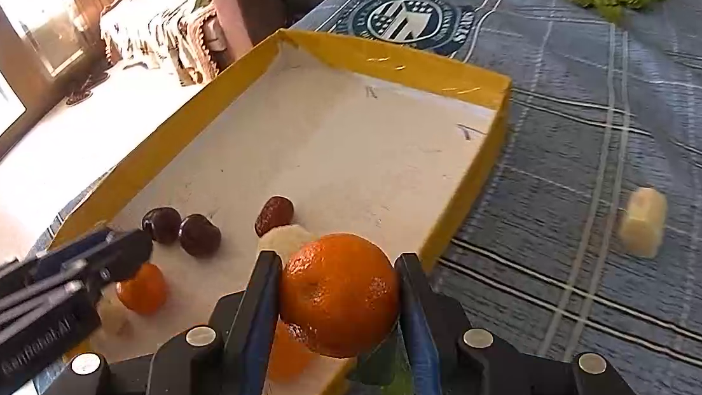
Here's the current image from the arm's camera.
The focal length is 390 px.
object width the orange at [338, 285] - 32 millimeters
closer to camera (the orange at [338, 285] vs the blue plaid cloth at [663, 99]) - the orange
